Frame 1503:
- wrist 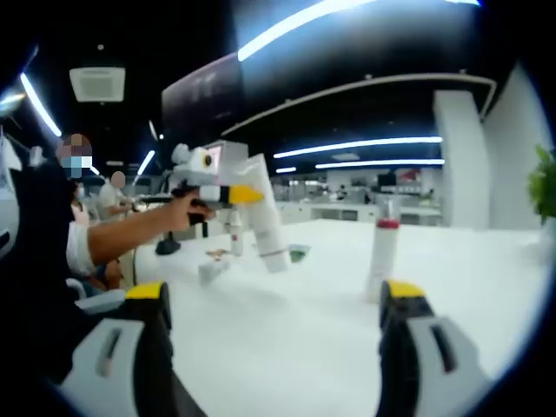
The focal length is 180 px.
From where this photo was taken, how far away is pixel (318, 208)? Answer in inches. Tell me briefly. Around 116.6 inches.
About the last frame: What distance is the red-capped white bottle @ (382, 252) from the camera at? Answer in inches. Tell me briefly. Roughly 8.7 inches.
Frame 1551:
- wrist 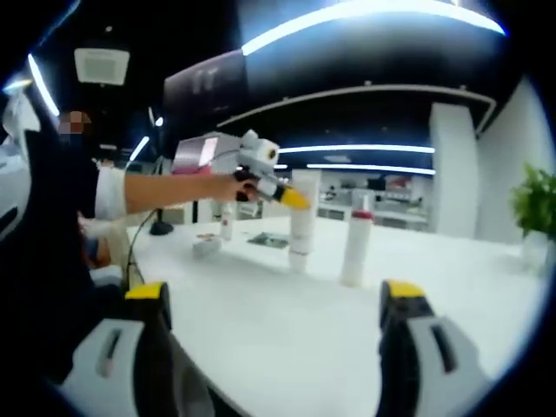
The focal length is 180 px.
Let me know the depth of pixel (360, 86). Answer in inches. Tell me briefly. 86.6 inches, roughly.
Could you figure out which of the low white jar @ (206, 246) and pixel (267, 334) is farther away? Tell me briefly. the low white jar @ (206, 246)
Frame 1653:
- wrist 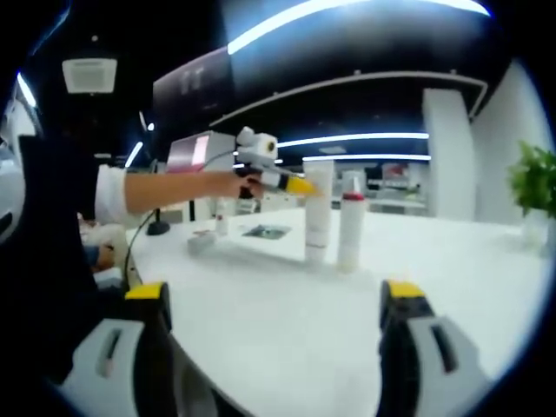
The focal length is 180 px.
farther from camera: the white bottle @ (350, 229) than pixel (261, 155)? no
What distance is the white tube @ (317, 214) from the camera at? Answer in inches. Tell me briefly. 12.3 inches, roughly.
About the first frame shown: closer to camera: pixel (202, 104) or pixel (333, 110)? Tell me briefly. Should be pixel (202, 104).
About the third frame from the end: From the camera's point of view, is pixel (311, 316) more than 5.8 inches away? yes
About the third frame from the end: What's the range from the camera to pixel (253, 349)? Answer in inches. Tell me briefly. It's roughly 5.9 inches from the lens.
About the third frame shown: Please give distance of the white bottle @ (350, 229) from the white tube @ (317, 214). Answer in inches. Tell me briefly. Just about 2.6 inches.
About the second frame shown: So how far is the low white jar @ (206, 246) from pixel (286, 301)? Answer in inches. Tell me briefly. approx 8.5 inches
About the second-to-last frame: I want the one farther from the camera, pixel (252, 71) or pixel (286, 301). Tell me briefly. It would be pixel (252, 71).
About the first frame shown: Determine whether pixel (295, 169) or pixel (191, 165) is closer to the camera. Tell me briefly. Pixel (191, 165).
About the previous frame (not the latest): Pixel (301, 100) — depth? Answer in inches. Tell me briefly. Depth: 116.6 inches.
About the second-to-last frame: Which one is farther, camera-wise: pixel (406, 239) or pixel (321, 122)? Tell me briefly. Pixel (321, 122) is more distant.
